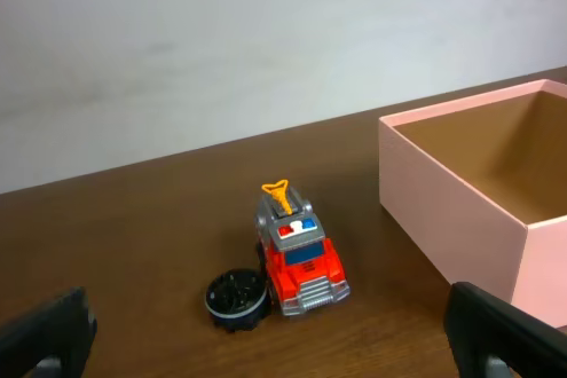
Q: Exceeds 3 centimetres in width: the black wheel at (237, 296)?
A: yes
